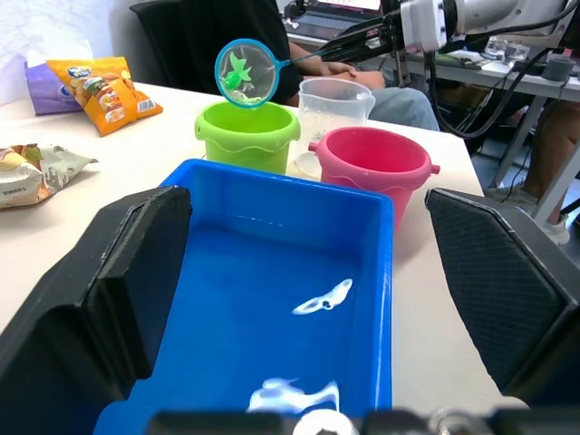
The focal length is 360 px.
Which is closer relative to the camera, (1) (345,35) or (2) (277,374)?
(2) (277,374)

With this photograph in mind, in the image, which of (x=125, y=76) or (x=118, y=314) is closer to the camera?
(x=118, y=314)

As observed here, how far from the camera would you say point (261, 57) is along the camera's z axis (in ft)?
1.243

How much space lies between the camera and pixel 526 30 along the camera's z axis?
1.171ft

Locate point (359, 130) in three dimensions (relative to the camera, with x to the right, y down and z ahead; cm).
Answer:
(8.1, -9.8, 39.0)

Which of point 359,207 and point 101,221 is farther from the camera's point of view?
point 359,207

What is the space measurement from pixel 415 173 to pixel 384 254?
4.29 inches

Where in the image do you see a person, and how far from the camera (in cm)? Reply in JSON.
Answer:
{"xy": [362, 76], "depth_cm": 94.9}

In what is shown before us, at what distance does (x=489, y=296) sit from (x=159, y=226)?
68mm

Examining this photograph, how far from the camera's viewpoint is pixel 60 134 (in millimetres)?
531

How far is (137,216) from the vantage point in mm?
69

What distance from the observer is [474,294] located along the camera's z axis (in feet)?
0.248

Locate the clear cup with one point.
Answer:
[333, 107]

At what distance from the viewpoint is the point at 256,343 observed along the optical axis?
24.5 centimetres

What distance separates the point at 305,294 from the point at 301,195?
8.4 cm

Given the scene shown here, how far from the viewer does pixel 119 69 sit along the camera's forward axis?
57.9 centimetres

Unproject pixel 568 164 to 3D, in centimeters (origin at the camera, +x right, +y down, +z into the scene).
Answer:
(93.8, -18.5, 115.1)

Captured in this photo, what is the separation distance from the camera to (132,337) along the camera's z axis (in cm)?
6.4

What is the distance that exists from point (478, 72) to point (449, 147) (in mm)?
733
